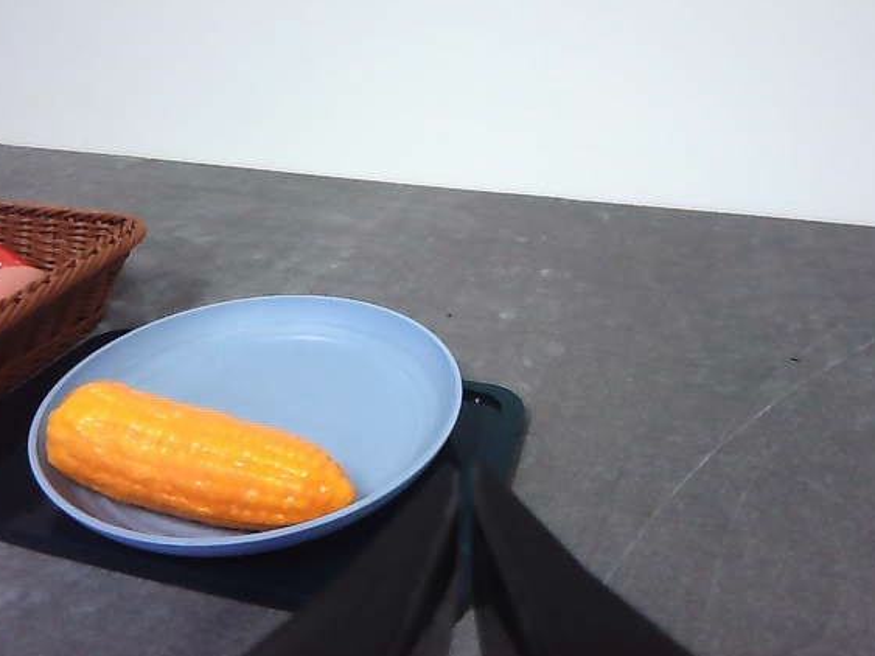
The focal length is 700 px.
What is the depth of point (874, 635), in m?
0.266
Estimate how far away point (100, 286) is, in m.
0.436
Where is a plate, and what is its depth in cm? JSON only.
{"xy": [341, 372], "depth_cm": 39.9}
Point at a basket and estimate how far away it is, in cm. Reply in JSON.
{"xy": [2, 366], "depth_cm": 36.7}
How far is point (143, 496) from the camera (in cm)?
28.7
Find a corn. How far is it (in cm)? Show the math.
Location: (154, 451)
Endpoints: (48, 420), (342, 506)
Span in pixels = √((342 - 48)² + (506 - 420)²) = 306 px
Real span ≈ 13.0 cm
Depth = focal length · real span / span in pixels = 700 · 13.0 / 306 = 29.7 cm
